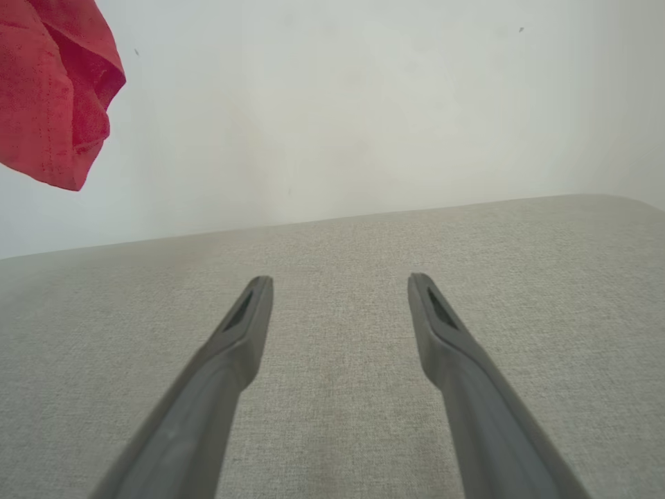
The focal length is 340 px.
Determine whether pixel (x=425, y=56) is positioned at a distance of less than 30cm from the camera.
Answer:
No
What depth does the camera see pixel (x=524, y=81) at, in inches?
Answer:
20.9in
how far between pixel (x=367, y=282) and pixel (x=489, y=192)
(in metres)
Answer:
0.414m
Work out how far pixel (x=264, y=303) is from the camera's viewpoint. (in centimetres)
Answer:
10.3cm
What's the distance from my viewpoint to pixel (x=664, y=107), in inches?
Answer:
20.5in
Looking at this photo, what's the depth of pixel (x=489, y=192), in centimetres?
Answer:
60.3cm
